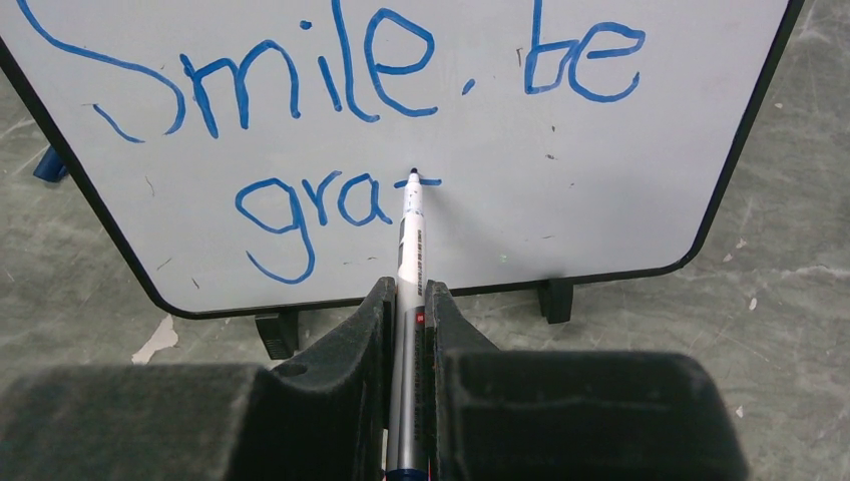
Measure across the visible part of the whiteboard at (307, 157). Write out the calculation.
Actual size ≈ 29.2 cm
Endpoints: (70, 157), (727, 157)
Size in the image = 727 − 70 = 657 px
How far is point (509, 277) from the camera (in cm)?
23.9
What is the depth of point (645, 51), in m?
0.171
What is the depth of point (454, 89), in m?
0.175
